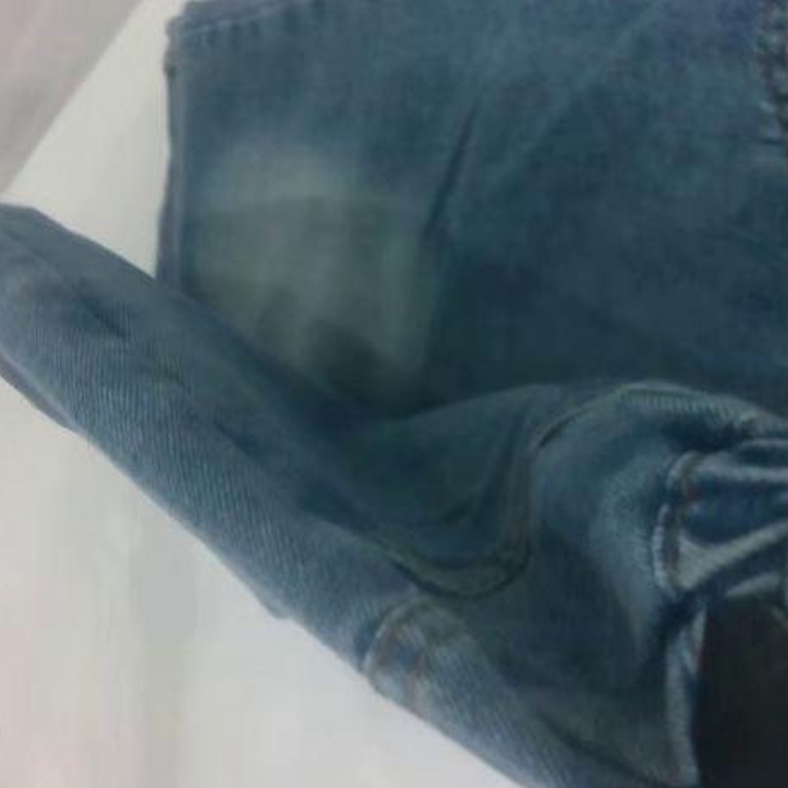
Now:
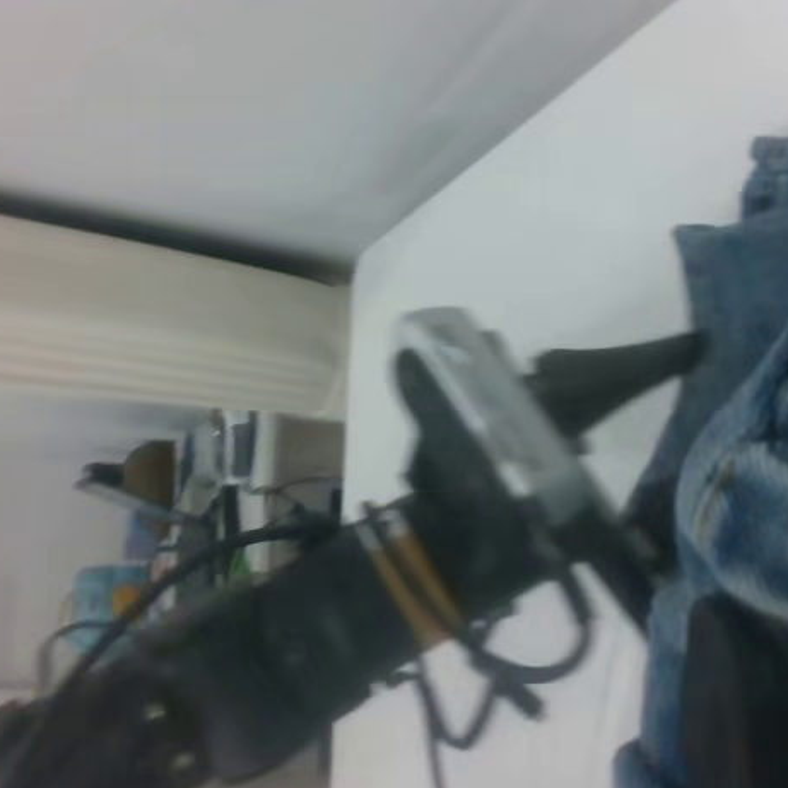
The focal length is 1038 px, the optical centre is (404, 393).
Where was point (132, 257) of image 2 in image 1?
out of view
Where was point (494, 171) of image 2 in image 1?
[71, 129]
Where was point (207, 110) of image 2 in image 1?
out of view
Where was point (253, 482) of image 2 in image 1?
out of view
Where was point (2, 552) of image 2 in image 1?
out of view
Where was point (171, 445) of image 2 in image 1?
out of view
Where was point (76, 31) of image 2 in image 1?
out of view
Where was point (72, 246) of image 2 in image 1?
out of view
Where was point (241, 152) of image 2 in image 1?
out of view
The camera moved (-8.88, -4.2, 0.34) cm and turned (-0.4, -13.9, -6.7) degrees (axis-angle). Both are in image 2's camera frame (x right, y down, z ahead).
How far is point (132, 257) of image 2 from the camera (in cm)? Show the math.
Same point in image 1: out of view, so can't triangulate
Estimated depth ≈ 99.2 cm
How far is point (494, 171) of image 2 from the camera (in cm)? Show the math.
Same point in image 1: (71, 129)
Lens distortion: small
With the camera's turn undone = (71, 129) rotated by (0.4, 13.9, 6.7) degrees = (364, 111)
Disparity in x = 364 - 494 = -130 px
Pixels from centre = 364 - 404 = -40 px
Depth = (focal length × move right - pixels from centre × move ahead) / disparity = (1038 × (-8.88) - (-40) × 0.34) / (-130) = (-9217.44 - (-13.6)) / (-130) = -9203.84 / (-130) = 70.8 cm
